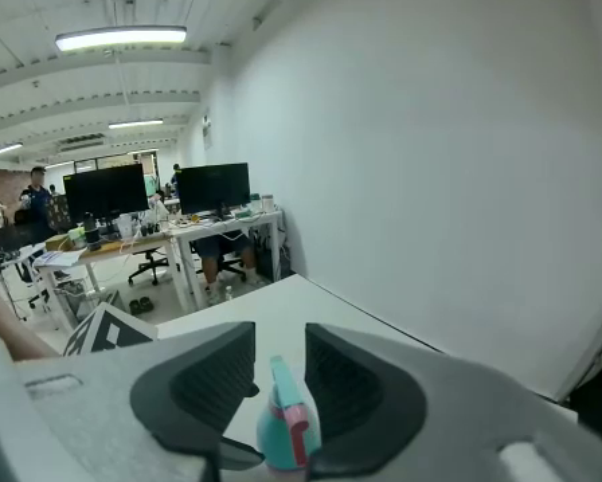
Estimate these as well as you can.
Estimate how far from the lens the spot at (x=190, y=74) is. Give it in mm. 2366 mm
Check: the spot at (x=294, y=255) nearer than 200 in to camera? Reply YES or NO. YES
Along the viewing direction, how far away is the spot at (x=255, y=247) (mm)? 2037 mm
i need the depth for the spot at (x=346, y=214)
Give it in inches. 53.1 in
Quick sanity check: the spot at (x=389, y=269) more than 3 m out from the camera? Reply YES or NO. NO
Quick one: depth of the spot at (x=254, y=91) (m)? 1.726 m
